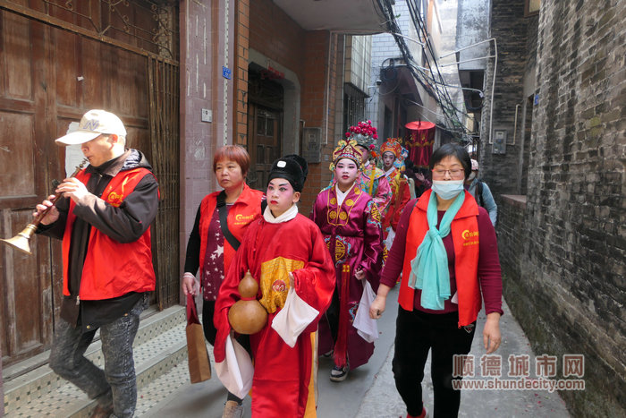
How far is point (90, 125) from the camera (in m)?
1.708
